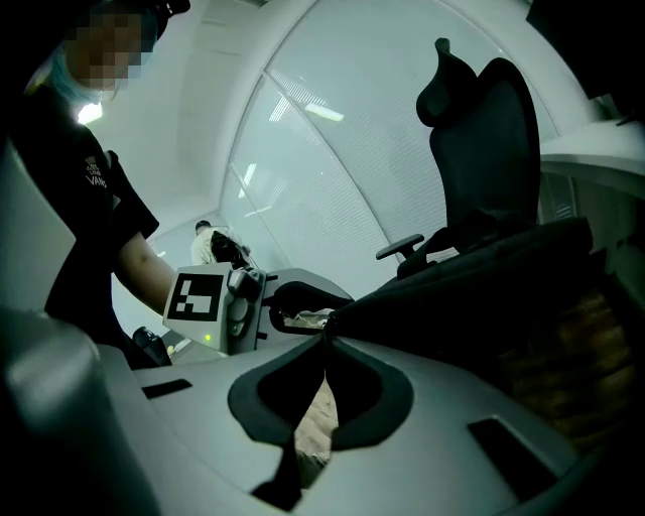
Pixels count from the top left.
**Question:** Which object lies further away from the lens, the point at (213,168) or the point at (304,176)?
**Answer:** the point at (213,168)

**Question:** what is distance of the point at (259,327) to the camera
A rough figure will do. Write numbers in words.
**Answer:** one hundred fifty-nine millimetres

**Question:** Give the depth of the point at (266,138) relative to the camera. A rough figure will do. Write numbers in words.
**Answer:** one thousand one hundred thirty-two millimetres

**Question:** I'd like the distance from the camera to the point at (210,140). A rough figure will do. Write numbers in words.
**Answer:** one thousand three hundred two millimetres

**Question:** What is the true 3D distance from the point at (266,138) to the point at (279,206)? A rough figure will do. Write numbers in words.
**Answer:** six hundred fifty-one millimetres

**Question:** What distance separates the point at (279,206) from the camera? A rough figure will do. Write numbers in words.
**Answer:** one thousand four hundred twenty millimetres

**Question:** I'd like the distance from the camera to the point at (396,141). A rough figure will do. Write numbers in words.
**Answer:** six hundred seventy millimetres

